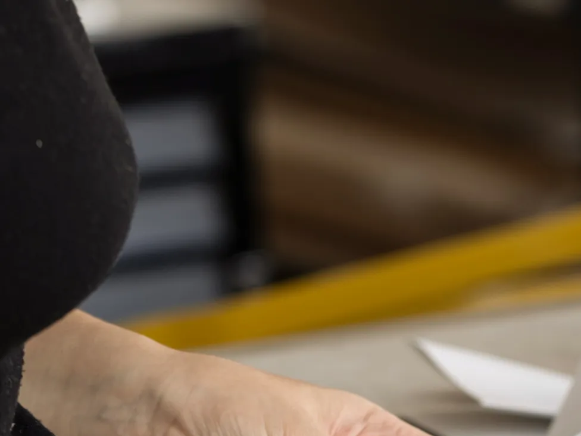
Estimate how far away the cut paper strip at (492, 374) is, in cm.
219.1
